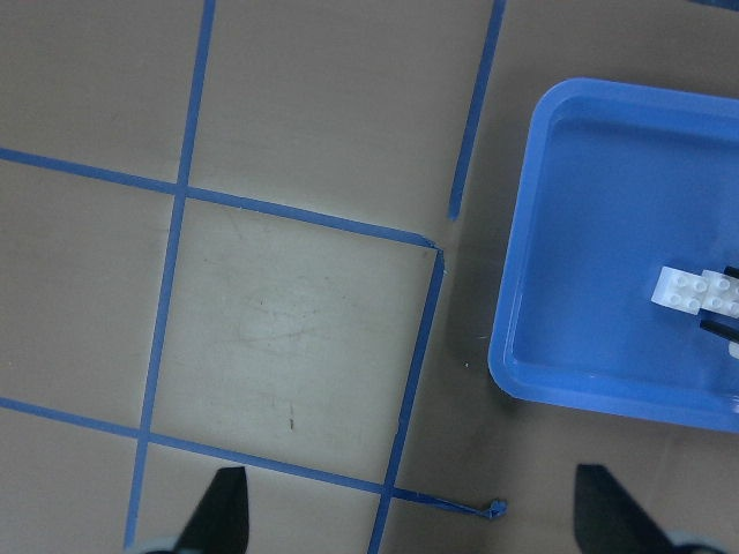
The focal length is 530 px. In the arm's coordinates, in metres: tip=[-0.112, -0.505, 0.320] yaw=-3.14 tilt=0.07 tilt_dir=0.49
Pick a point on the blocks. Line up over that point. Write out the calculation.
Blocks: pixel (700, 293)
Where the gripper would land: (409, 292)
Offset right in the image: about 0.242 m
Offset up in the image: about 0.003 m
Image right, in the arm's axes = (cos(yaw), sin(yaw)) = (cos(-3.14), sin(-3.14)) = (-1.000, -0.002)
Image up, in the arm's axes = (-sin(yaw), cos(yaw)) = (0.002, -1.000)
Move = offset right * image right + offset up * image up = 0.242 * (-1.000, -0.002) + 0.003 * (0.002, -1.000) = (-0.242, -0.003) m
Target = tip + move = (-0.112, -0.505) + (-0.242, -0.003) = (-0.354, -0.508) m
Length of the move = sqrt((-0.242)^2 + (-0.003)^2) = 0.242 m
Lined up before the move (within 0.02 m)? 0.242 >= 0.02, so no
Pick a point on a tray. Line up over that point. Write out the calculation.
Tray: pixel (520, 368)
Where the gripper would land: (409, 292)
Offset right in the image: about 0.098 m
Offset up in the image: about -0.067 m
Image right, in the arm's axes = (cos(yaw), sin(yaw)) = (cos(-3.14), sin(-3.14)) = (-1.000, -0.002)
Image up, in the arm's axes = (-sin(yaw), cos(yaw)) = (0.002, -1.000)
Move = offset right * image right + offset up * image up = 0.098 * (-1.000, -0.002) + (-0.067) * (0.002, -1.000) = (-0.098, 0.067) m
Target = tip + move = (-0.112, -0.505) + (-0.098, 0.067) = (-0.210, -0.438) m
Length of the move = sqrt((-0.098)^2 + 0.067^2) = 0.119 m
Lined up before the move (within 0.02 m)? 0.119 >= 0.02, so no
